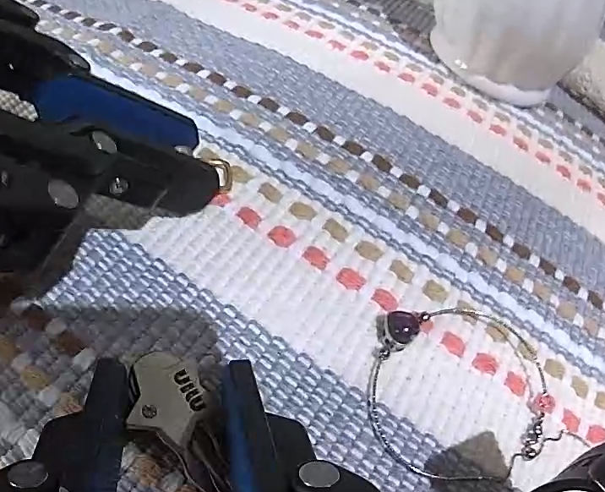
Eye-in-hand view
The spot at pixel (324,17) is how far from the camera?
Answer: 26.2 cm
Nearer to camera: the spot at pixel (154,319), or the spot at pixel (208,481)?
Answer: the spot at pixel (208,481)
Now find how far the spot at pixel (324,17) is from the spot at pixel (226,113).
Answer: 10.7 cm
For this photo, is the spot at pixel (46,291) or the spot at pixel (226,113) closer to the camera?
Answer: the spot at pixel (46,291)
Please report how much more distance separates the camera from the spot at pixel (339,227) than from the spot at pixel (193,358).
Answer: 3.9 cm
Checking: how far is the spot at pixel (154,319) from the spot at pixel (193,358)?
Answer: 1.6 cm
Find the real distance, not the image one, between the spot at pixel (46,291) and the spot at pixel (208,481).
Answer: 6.9 cm
